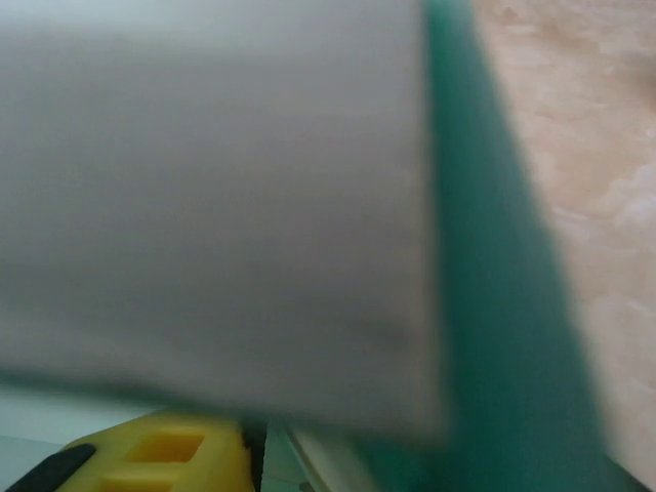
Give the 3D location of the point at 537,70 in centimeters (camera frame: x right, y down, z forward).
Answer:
(11.0, -9.5, 21.0)

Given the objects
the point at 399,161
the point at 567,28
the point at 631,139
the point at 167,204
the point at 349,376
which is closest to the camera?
the point at 349,376

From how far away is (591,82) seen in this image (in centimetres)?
20.4

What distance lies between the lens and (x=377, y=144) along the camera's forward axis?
0.499 ft

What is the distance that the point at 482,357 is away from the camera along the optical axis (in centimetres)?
12.1

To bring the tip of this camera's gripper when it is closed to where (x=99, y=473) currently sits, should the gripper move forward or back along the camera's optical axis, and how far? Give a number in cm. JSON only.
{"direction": "back", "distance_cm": 3.6}

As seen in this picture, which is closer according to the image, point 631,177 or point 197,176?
point 197,176

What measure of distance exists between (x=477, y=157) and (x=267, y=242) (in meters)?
0.10

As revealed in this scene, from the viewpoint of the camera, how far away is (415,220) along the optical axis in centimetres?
13.6

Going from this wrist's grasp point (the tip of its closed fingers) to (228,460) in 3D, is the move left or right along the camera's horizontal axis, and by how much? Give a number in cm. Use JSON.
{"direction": "left", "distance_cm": 1.7}

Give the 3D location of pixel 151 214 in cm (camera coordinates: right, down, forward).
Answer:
(-5.4, -1.1, 12.2)

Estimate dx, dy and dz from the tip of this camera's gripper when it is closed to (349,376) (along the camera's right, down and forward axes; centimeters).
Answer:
(0.5, -0.4, 0.8)

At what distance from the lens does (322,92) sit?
16.5cm

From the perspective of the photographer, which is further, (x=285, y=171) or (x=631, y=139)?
(x=631, y=139)

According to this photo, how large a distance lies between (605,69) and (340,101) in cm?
15.3

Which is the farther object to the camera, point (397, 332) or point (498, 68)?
point (498, 68)

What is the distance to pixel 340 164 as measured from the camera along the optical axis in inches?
5.67

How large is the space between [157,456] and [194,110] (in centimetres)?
12.1

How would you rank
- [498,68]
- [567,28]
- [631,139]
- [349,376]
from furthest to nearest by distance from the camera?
[567,28] → [498,68] → [631,139] → [349,376]

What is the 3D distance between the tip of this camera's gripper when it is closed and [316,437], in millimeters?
9

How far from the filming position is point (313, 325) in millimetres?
108

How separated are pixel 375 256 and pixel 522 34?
193 millimetres

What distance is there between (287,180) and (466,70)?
0.13 metres

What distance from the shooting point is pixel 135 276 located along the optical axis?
110mm

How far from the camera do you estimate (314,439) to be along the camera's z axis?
94 millimetres

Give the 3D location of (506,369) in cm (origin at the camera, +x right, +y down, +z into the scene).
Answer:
(5.3, 3.6, 12.0)

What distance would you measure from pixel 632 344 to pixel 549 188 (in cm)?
6.7
